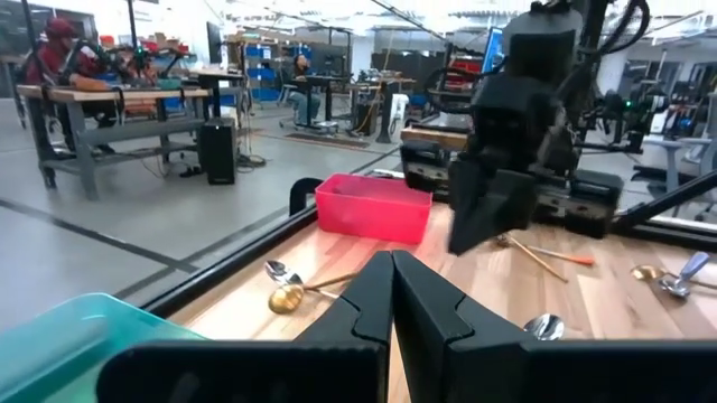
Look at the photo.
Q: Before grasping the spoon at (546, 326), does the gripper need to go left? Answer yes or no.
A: No.
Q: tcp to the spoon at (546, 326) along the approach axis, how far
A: Approximately 212 millimeters.
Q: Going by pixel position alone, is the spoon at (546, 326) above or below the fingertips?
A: Below.
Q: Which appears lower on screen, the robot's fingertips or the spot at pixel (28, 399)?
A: The spot at pixel (28, 399).
